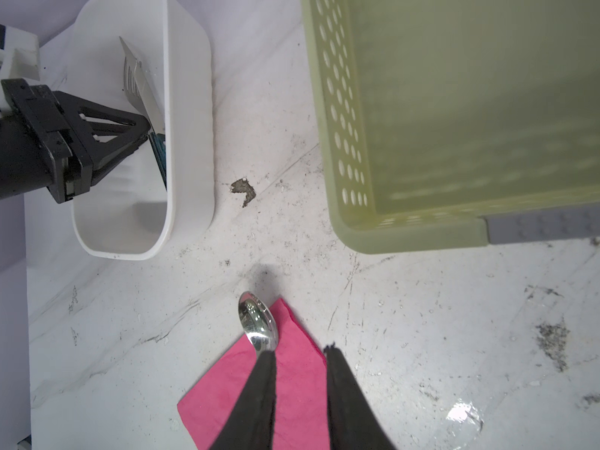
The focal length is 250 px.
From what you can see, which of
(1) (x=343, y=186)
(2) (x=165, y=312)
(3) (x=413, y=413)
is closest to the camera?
(1) (x=343, y=186)

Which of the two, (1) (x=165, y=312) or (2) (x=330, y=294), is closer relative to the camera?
(2) (x=330, y=294)

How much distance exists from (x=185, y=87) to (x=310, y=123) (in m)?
0.114

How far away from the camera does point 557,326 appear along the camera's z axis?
0.521 ft

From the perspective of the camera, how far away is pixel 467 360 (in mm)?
179

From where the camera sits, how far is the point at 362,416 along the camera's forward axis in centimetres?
6.4

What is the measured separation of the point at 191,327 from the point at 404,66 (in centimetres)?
31.7

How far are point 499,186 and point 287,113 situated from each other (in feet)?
0.568

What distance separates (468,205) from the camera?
0.172m

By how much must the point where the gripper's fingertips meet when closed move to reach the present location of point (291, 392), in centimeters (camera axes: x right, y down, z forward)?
(-0.6, 9.5, 14.0)

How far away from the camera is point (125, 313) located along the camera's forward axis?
1.139 ft

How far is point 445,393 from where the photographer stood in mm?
186

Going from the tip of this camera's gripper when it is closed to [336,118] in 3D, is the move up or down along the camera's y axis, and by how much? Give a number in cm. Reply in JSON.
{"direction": "up", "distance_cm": 10.6}

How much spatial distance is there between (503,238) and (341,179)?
0.243ft

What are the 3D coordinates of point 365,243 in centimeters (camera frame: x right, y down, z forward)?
(3.2, 0.8, 12.4)

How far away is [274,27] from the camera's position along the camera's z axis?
0.235 meters

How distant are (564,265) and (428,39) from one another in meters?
0.164

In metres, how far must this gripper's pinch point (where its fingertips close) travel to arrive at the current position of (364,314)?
0.127

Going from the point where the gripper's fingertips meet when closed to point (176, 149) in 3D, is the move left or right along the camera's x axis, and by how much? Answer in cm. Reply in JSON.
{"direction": "left", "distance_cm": 10.4}

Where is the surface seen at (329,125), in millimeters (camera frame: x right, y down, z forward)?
(15, -49, 132)

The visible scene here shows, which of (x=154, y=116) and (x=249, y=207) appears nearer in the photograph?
(x=249, y=207)

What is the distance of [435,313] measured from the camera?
7.35 inches

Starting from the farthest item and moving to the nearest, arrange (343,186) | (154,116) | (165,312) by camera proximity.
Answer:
(165,312) > (154,116) > (343,186)

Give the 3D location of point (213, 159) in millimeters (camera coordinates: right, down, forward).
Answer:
(-93, -67, 271)

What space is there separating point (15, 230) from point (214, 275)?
0.507 m

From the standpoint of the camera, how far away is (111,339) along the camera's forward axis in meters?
0.362
